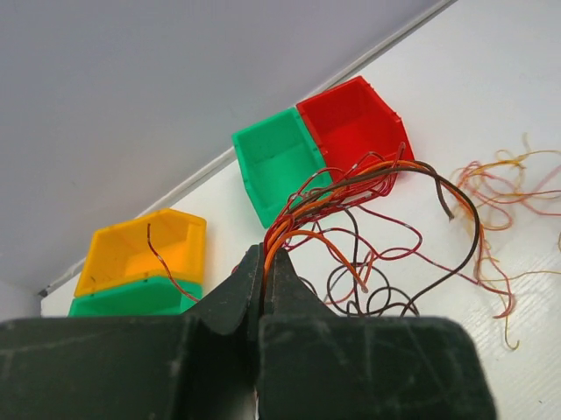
[request] What's the distance to the surface at (344, 273) from the camera position (m)? Digits only.
[reply] 0.458
[request] Estimate how far the surface at (175, 123) lies from the surface at (155, 178) in the physical scene. Use m. Digits only.
[reply] 0.114
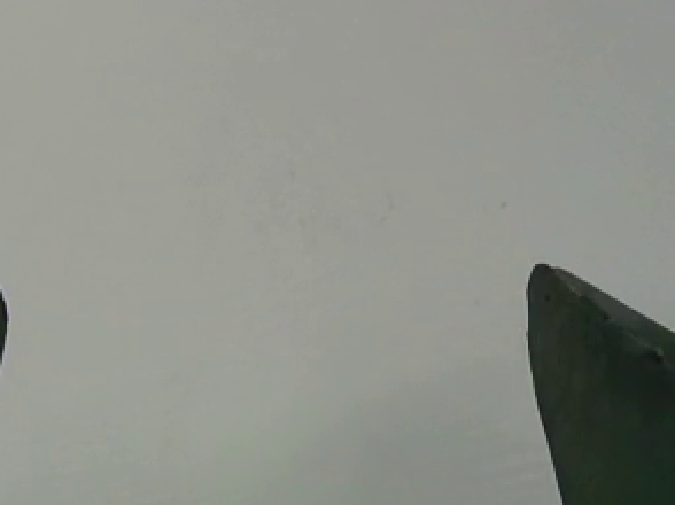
[request] What's the distance to the surface at (5, 95) from the camera position (m)? Digits only.
[reply] 0.390
[request] Estimate how far the surface at (37, 306) lies from the surface at (86, 168) in the physical scene. Use m. Digits only.
[reply] 0.063
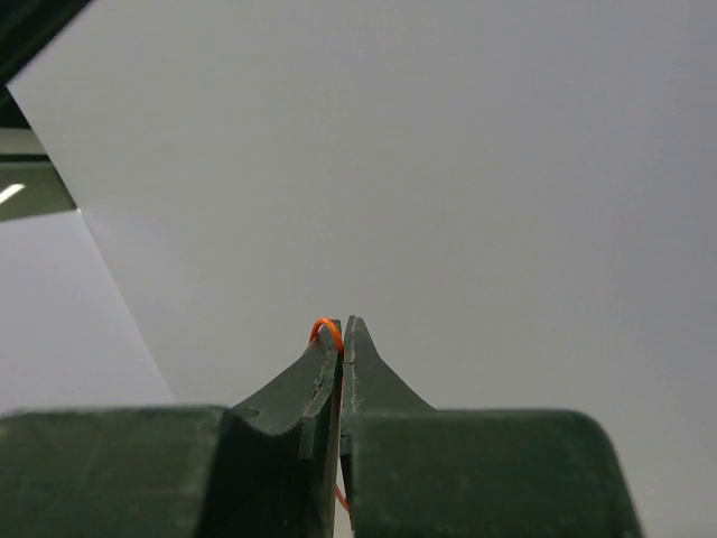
[request] What's the distance to the surface at (661, 387) from the camera position (m)? Digits only.
[reply] 0.507
[request] Estimate how far the surface at (661, 387) lies from the surface at (232, 28) in the physical scene. Use m. Digits only.
[reply] 0.648
